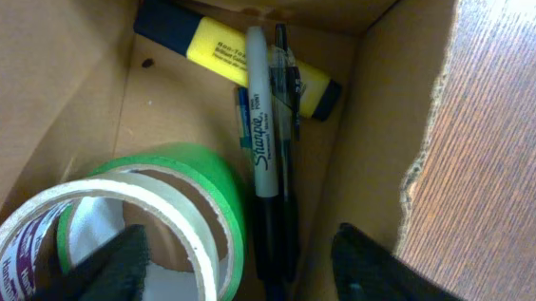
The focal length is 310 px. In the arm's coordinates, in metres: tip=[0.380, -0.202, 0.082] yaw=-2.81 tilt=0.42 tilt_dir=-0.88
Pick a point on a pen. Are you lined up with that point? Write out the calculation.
Pen: at (267, 200)
Going straight down, the gripper lands at: (264, 187)
Gap right in the picture ≈ 0.001 m
Gap up in the picture ≈ -0.007 m
Picture right, in the arm's axes = (cos(yaw), sin(yaw)) = (cos(-2.81), sin(-2.81)) = (-0.946, -0.326)
Picture up, in the arm's axes = (-sin(yaw), cos(yaw)) = (0.326, -0.946)
Move = gap right × picture right + gap up × picture up = 0.001 × (-0.946, -0.326) + (-0.007) × (0.326, -0.946) = (-0.003, 0.006) m
Goal = tip + move = (0.380, -0.202) + (-0.003, 0.006) = (0.377, -0.196) m
Length of the move = √((-0.003)² + 0.006²) = 0.007 m
Lined up (within 0.02 m)? 0.007 < 0.02, so yes
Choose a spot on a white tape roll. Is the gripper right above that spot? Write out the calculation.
White tape roll: at (136, 188)
Going straight down, the gripper lands at: (264, 187)
Gap right in the picture ≈ -0.042 m
Gap up in the picture ≈ 0.011 m
Picture right, in the arm's axes = (cos(yaw), sin(yaw)) = (cos(-2.81), sin(-2.81)) = (-0.946, -0.326)
Picture up, in the arm's axes = (-sin(yaw), cos(yaw)) = (0.326, -0.946)
Move = gap right × picture right + gap up × picture up = -0.042 × (-0.946, -0.326) + 0.011 × (0.326, -0.946) = (0.043, 0.003) m
Goal = tip + move = (0.380, -0.202) + (0.043, 0.003) = (0.423, -0.199) m
Length of the move = √(0.043² + 0.003²) = 0.043 m
Lined up (within 0.02 m)? 0.043 ≥ 0.02, so no
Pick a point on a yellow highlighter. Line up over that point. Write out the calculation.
Yellow highlighter: at (176, 27)
Going straight down, the gripper lands at: (264, 187)
Gap right in the picture ≈ -0.053 m
Gap up in the picture ≈ 0.087 m
Picture right, in the arm's axes = (cos(yaw), sin(yaw)) = (cos(-2.81), sin(-2.81)) = (-0.946, -0.326)
Picture up, in the arm's axes = (-sin(yaw), cos(yaw)) = (0.326, -0.946)
Move = gap right × picture right + gap up × picture up = -0.053 × (-0.946, -0.326) + 0.087 × (0.326, -0.946) = (0.078, -0.065) m
Goal = tip + move = (0.380, -0.202) + (0.078, -0.065) = (0.458, -0.267) m
Length of the move = √(0.078² + (-0.065)²) = 0.102 m
Lined up already (within 0.02 m)? 0.102 ≥ 0.02, so no
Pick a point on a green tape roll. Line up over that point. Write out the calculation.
Green tape roll: at (186, 159)
Going straight down, the gripper lands at: (264, 187)
Gap right in the picture ≈ -0.035 m
Gap up in the picture ≈ 0.017 m
Picture right, in the arm's axes = (cos(yaw), sin(yaw)) = (cos(-2.81), sin(-2.81)) = (-0.946, -0.326)
Picture up, in the arm's axes = (-sin(yaw), cos(yaw)) = (0.326, -0.946)
Move = gap right × picture right + gap up × picture up = -0.035 × (-0.946, -0.326) + 0.017 × (0.326, -0.946) = (0.039, -0.005) m
Goal = tip + move = (0.380, -0.202) + (0.039, -0.005) = (0.419, -0.207) m
Length of the move = √(0.039² + (-0.005)²) = 0.039 m
Lined up already (within 0.02 m)? 0.039 ≥ 0.02, so no
